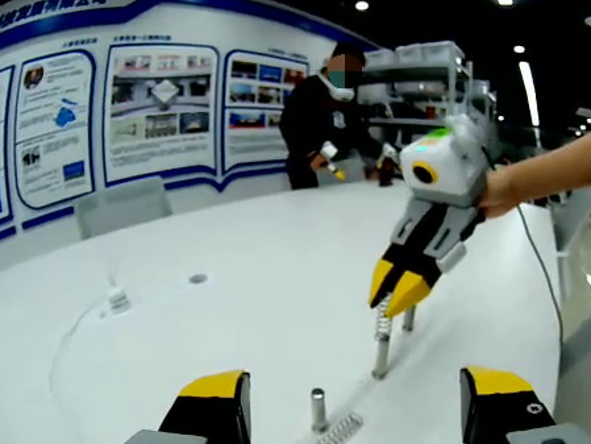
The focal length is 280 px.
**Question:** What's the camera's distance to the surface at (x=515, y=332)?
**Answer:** 11.6 in

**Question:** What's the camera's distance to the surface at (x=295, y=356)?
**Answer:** 12.6 in

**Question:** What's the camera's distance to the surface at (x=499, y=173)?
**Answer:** 9.6 in

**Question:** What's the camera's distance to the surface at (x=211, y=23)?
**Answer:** 73.6 in

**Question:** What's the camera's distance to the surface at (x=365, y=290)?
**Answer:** 18.2 in

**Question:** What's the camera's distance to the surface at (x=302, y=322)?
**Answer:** 15.2 in

